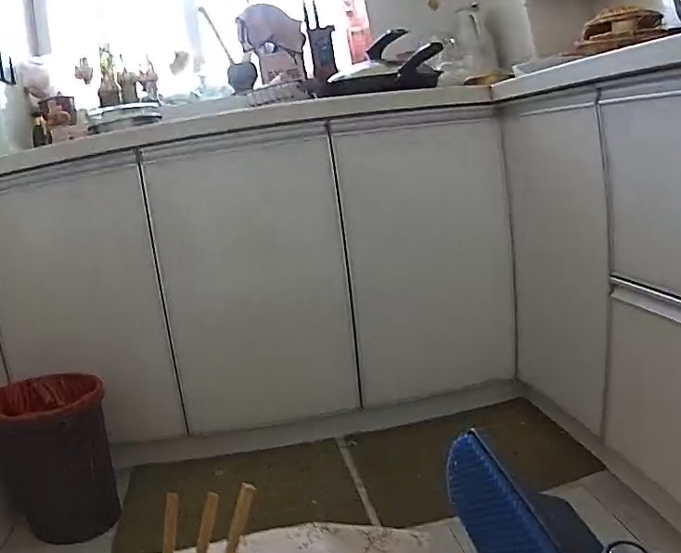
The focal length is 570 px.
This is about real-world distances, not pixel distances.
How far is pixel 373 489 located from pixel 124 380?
59.5 centimetres

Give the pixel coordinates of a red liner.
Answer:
(54, 393)

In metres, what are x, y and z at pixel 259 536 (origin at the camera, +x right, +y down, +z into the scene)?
(-0.078, 0.282, 0.570)

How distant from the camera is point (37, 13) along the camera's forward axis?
158.9 centimetres

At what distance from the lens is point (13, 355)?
3.722 feet

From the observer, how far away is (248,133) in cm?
115.0

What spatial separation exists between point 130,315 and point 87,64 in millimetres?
932

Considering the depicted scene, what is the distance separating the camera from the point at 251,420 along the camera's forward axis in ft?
4.19

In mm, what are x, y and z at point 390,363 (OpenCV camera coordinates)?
(118, 198, 1312)

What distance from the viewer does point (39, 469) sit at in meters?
0.91

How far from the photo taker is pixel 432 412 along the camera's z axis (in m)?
1.37

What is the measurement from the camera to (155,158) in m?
1.12

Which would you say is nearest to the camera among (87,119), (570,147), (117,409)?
(570,147)

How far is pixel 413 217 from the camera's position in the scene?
4.106 ft

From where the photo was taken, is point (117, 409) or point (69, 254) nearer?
point (69, 254)

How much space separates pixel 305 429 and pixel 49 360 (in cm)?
61.7

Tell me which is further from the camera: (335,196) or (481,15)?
(481,15)

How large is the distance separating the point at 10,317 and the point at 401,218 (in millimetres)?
900
